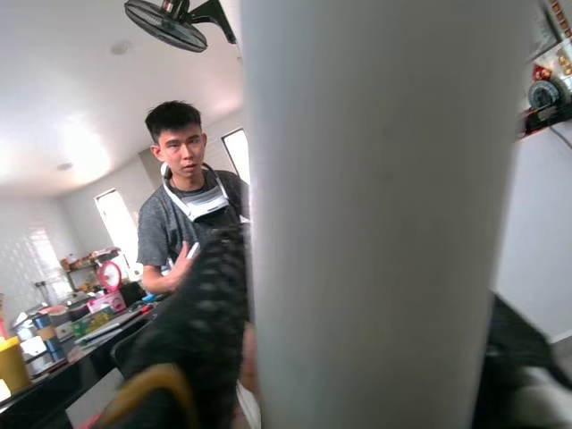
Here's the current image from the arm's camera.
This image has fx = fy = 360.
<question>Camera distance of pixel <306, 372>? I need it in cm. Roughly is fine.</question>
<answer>Approximately 6 cm.</answer>
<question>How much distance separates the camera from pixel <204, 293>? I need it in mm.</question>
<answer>Pixel <204, 293> sits about 64 mm away.</answer>
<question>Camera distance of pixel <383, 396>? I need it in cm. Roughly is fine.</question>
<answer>Estimated at 6 cm.</answer>
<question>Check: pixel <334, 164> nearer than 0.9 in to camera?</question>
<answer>No.</answer>
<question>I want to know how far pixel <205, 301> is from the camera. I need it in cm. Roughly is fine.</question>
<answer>6 cm.</answer>
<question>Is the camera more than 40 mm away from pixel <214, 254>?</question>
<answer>Yes.</answer>
